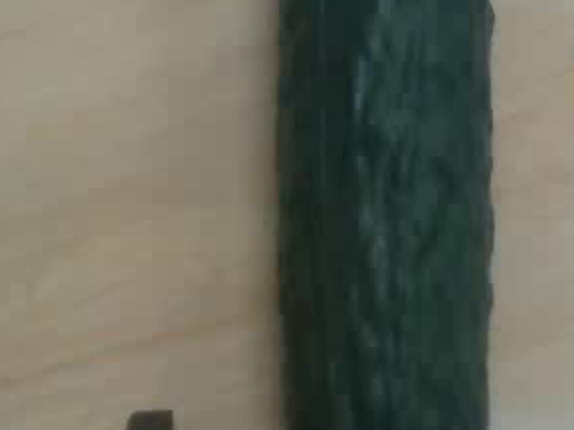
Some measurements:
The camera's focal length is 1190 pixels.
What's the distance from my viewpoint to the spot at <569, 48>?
0.236 metres.
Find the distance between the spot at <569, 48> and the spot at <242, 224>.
0.072 metres.
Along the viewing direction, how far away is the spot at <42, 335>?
0.241 metres.
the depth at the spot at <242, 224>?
0.239 metres.
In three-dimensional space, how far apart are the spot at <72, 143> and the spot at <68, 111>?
0.007 metres.
